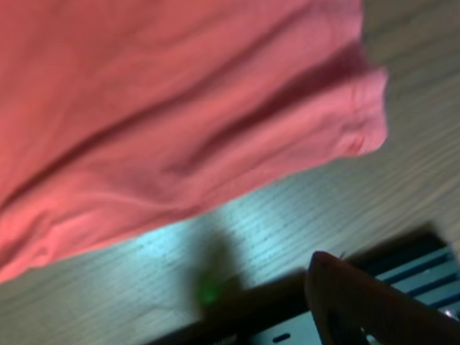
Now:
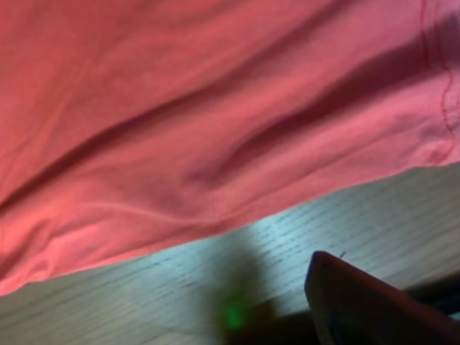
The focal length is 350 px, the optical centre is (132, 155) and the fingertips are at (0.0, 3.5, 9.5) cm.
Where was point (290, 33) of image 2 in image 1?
[239, 54]
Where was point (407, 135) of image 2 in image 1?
[330, 131]
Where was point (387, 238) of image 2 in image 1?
[326, 216]
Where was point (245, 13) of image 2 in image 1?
[205, 38]
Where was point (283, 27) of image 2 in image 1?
[233, 49]
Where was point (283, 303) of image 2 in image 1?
[248, 277]
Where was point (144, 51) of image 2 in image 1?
[128, 68]
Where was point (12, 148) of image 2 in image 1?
[18, 149]
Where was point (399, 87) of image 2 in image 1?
[320, 94]
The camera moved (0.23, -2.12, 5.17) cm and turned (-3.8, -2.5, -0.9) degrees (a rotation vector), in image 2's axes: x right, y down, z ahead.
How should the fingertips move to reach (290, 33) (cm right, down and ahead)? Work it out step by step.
In image 1: (239, 54)
Lens distortion: small
Corrected for the turn = (239, 54) rotated by (3.8, 2.5, 0.9) degrees = (260, 29)
Shift in x = 260 - 290 = -30 px
Pixels from centre = 260 - 132 = 128 px
Depth = (focal length * move right - pixels from centre * move ahead) / shift = (350 * 0.23 - 128 * 5.17) / (-30) = (80.5 - 661.76) / (-30) = -581.26 / (-30) = 19.4 cm
Right of the camera = (x - centre x) * depth / focal length = (290 - 132) * 19.4 / 350 = 8.8 cm
Down from the camera = (y - centre y) * depth / focal length = (33 - 155) * 19.4 / 350 = -6.8 cm
Offset = (right, down, depth) - fingertips = (8.8, -6.8, 19.4) - (0.0, 3.5, 9.5) = (8.8, -10.3, 9.9) cm
Is that point where the fingertips would close? no
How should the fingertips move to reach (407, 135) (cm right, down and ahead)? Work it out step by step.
In image 1: (330, 131)
Lens distortion: small
Corrected for the turn = (330, 131) rotated by (3.8, 2.5, 0.9) degrees = (353, 110)
Shift in x = 353 - 407 = -54 px
Pixels from centre = 353 - 132 = 221 px
Depth = (focal length * move right - pixels from centre * move ahead) / shift = (350 * 0.23 - 221 * 5.17) / (-54) = (80.5 - 1142.57) / (-54) = -1062.07 / (-54) = 19.7 cm
Right of the camera ≈ 15.7 cm
Down from the camera ≈ -1.1 cm
Offset = (right, down, depth) - fingertips = (15.7, -1.1, 19.7) - (0.0, 3.5, 9.5) = (15.7, -4.6, 10.2) cm
Is that point where the fingertips would close? no
